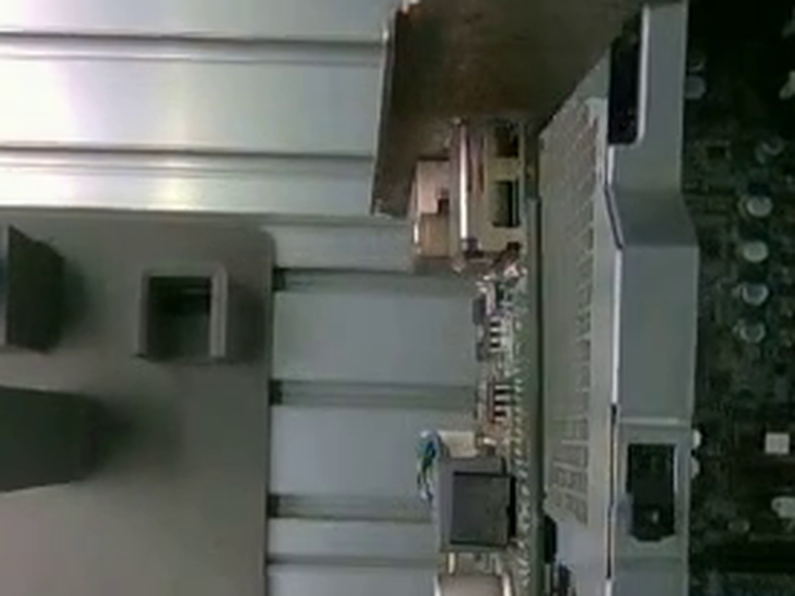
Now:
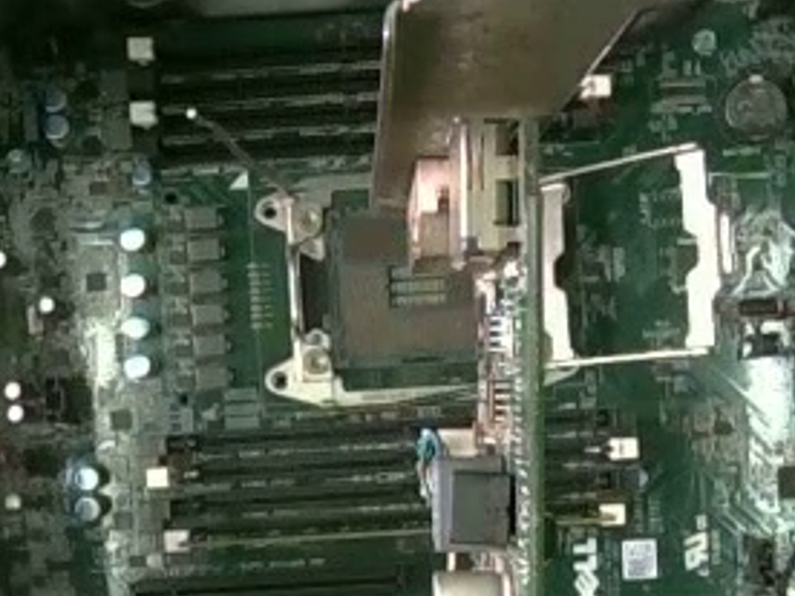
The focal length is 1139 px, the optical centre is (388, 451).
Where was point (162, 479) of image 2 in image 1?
[781, 445]
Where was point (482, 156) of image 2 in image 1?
moved
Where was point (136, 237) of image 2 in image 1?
[763, 204]
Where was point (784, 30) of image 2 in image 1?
out of view
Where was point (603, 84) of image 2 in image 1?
out of view
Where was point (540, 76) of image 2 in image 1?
on the gripper
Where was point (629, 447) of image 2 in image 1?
out of view
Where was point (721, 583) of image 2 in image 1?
out of view
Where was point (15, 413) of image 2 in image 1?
hidden
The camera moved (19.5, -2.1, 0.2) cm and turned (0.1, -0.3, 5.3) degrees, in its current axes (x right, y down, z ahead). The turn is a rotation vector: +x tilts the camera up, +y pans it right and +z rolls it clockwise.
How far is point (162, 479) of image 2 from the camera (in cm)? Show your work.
In image 1: (781, 445)
Lens distortion: small
With the camera's turn undone = (781, 445) rotated by (-0.1, 0.3, -5.3) degrees = (786, 410)
Disparity in x = 786 − 162 = 624 px
Pixels from centre = 786 − 388 = 398 px
Depth = (focal length × move right − pixels from centre × move ahead) ÷ disparity = (1139 × 19.5 − 398 × 0.2) ÷ 624 = (22210.5 − 79.6) ÷ 624 = 22130.9 ÷ 624 = 35.5 cm
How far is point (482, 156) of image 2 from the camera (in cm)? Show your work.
In image 1: it moved, so can't triangulate
Depth ≈ 13.2 cm
